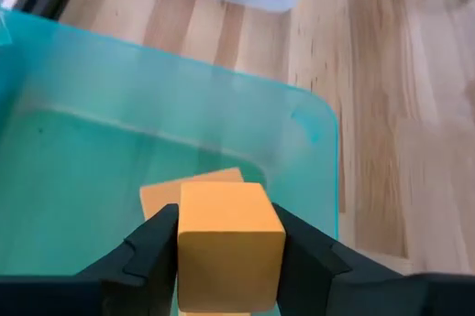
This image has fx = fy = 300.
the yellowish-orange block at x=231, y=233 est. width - 1.1 inches
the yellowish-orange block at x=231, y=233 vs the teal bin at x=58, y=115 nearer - the yellowish-orange block
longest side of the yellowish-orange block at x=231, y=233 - 1.6 inches
